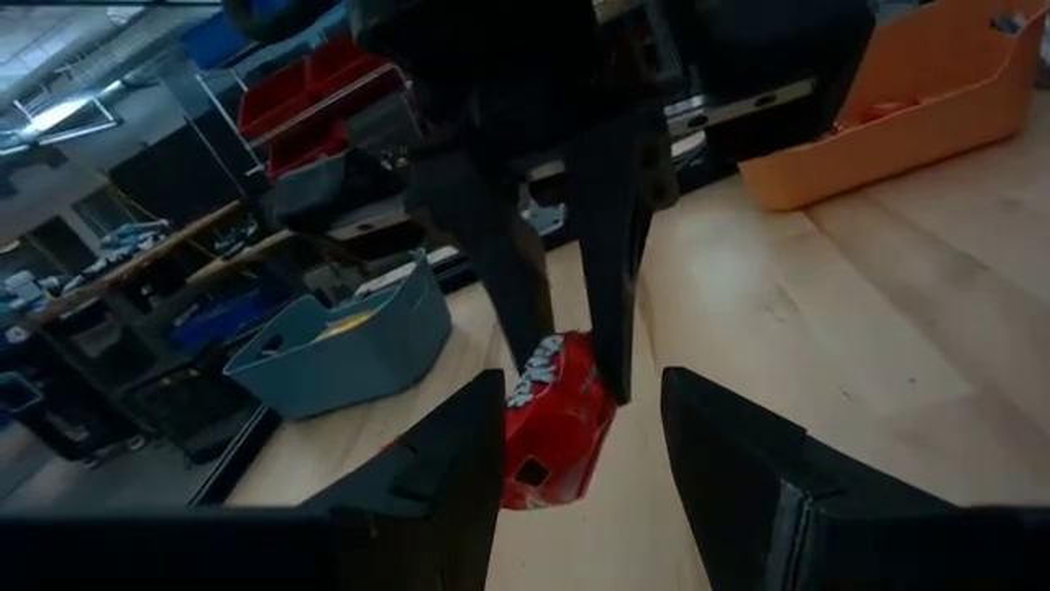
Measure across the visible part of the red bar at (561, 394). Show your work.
Physical size: about 4.6 cm
Opposite edges: (557, 505), (564, 334)
Size in the image = sqrt((564 - 557)^2 + (505 - 334)^2) = 171 px
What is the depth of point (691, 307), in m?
0.376
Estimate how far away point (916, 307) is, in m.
0.280
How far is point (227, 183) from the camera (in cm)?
371.7
